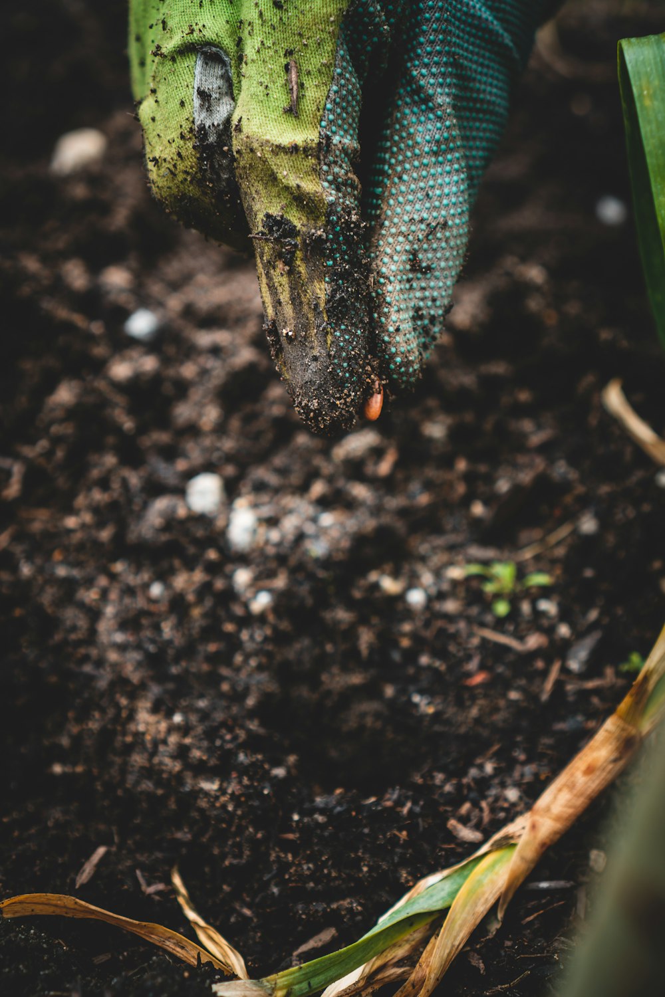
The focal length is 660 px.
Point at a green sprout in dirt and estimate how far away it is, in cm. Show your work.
Position in the image: (505, 582)
Edges: (465, 576), (550, 584)
Apparent span = √((550 - 465)² + (584 - 576)²) = 85 px
Physical span ≈ 2.1 cm
Depth = focal length × physical span / apparent span = 660 × 2.1 / 85 = 16.3 cm
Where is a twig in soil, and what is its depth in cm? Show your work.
Position in the image: (513, 641)
Edges: (473, 632), (546, 645)
Apparent span = √((546 - 473)² + (645 - 632)²) = 74 px
Physical span ≈ 1.7 cm
Depth = focal length × physical span / apparent span = 660 × 1.7 / 74 = 15.2 cm
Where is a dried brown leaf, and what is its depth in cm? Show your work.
Position in the image: (209, 933)
Edges: (171, 873), (243, 979)
Apparent span = √((243 - 171)² + (979 - 873)²) = 128 px
Physical span ≈ 2.3 cm
Depth = focal length × physical span / apparent span = 660 × 2.3 / 128 = 11.9 cm
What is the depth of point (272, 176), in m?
0.11
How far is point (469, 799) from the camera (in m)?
0.14
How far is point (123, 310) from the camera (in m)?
0.21
